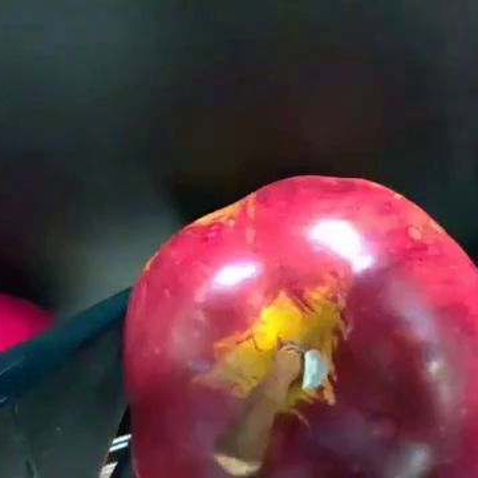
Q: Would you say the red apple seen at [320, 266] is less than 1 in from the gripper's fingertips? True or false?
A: false
